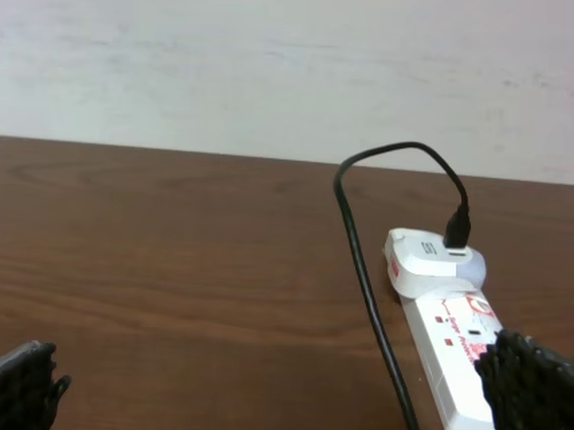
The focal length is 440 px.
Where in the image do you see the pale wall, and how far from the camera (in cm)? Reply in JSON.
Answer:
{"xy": [235, 62], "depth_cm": 56.1}

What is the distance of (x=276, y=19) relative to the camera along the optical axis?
53.8 centimetres

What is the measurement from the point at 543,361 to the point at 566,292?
40.1 cm

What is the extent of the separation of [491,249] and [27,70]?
0.605 meters

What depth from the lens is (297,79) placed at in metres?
0.575

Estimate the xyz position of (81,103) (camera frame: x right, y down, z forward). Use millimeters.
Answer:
(-280, -152, 575)

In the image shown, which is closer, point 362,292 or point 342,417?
point 342,417

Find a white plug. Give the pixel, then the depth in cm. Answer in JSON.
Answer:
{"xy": [432, 260], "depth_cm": 33.9}

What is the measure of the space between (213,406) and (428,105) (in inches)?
18.99

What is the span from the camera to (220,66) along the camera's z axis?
561 mm

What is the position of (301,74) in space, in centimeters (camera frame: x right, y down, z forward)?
(1.8, -18.4, 57.2)

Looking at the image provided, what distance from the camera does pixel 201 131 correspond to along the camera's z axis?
0.605 metres

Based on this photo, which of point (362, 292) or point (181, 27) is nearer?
point (362, 292)

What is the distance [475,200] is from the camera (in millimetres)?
557

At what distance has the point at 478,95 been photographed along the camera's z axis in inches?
23.20

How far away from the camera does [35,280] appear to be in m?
0.351

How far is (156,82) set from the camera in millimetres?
566

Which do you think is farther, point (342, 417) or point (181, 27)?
point (181, 27)

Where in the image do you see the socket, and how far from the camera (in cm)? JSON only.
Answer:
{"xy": [453, 350], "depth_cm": 30.3}

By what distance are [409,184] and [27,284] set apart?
17.85 inches
